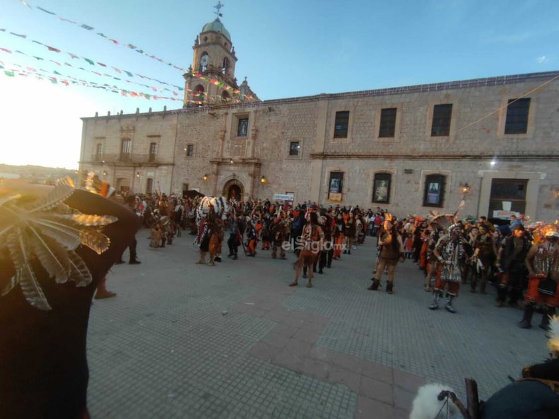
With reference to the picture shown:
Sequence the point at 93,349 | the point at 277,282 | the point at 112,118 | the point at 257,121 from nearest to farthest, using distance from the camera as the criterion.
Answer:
the point at 93,349, the point at 277,282, the point at 257,121, the point at 112,118

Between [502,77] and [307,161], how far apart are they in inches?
486

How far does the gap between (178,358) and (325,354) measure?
1.91 meters

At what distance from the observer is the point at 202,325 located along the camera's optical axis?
4.08 m

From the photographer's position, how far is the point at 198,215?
821 centimetres

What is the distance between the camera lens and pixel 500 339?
4523 mm

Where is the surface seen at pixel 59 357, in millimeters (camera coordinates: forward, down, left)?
(1147, 651, 967)

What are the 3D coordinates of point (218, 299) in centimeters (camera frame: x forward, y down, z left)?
(513, 178, 119)

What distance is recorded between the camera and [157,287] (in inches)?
220

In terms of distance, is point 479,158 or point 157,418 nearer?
point 157,418

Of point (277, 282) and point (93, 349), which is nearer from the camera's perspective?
point (93, 349)

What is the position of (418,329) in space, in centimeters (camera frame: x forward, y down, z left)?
(463, 212, -247)

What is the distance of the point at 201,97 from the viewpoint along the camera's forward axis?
28000mm

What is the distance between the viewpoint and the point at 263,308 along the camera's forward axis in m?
4.91

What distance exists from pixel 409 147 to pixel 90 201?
18.9m

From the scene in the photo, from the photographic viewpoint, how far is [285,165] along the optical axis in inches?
811

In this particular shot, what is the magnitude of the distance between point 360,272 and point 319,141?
43.2 feet

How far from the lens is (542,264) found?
205 inches

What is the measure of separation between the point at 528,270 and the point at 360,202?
12933 mm

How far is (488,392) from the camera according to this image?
10.2ft

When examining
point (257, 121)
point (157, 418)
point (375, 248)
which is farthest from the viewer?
point (257, 121)

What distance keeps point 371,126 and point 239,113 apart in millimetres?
11059

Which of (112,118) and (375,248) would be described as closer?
(375,248)
